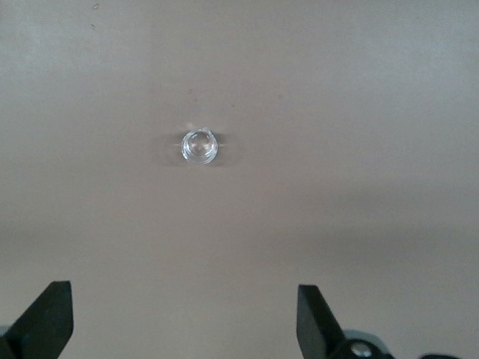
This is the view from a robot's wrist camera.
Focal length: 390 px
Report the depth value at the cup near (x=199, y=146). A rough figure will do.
57 centimetres
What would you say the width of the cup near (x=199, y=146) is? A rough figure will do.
5 centimetres
